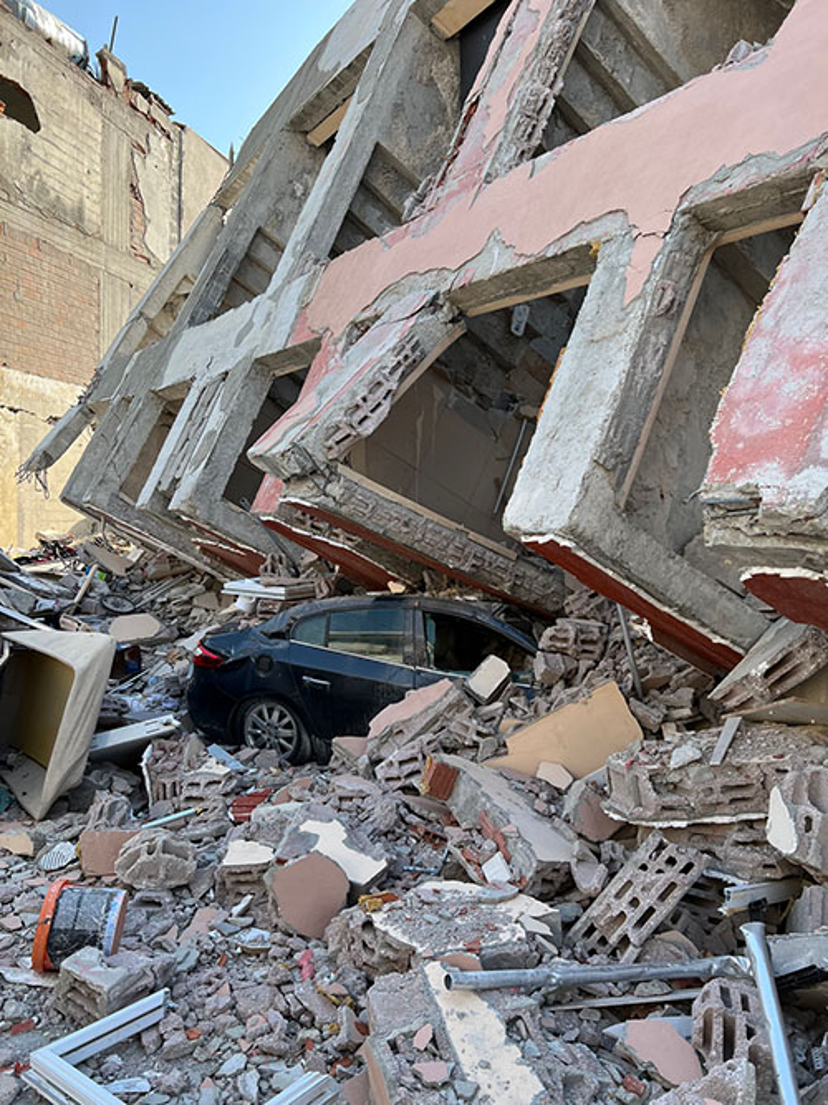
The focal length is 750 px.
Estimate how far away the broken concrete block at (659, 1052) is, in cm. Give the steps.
Endpoints: (629, 1020), (691, 1082)
Actual size ≈ 32.5 cm
Size in pixels = √((691 - 629)² + (1082 - 1020)²) = 88 px
Depth = focal length × actual size / size in pixels = 750 × 32.5 / 88 = 277.0 cm
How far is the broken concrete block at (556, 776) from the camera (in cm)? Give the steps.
Endpoints: (538, 765), (572, 784)
Actual size ≈ 26.1 cm
Size in pixels = √((572 - 538)² + (784 - 765)²) = 39 px
Depth = focal length × actual size / size in pixels = 750 × 26.1 / 39 = 501.9 cm
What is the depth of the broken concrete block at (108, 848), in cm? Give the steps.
Endpoints: (80, 835), (135, 835)
Actual size ≈ 34.3 cm
Size in pixels = 135 - 80 = 55 px
Depth = focal length × actual size / size in pixels = 750 × 34.3 / 55 = 467.7 cm
